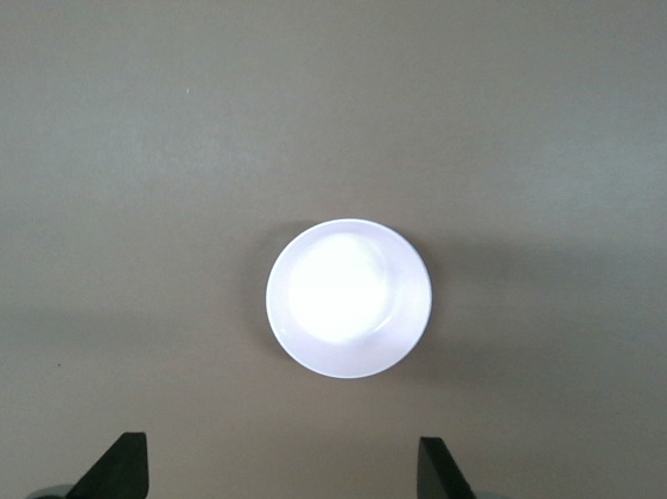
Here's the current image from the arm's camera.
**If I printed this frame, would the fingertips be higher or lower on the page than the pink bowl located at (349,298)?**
The fingertips are lower in the frame.

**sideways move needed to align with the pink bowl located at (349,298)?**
0.040 m right, approximately.

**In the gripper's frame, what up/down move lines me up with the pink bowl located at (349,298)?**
Move 0.036 m up.

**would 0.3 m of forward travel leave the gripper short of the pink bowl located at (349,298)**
no

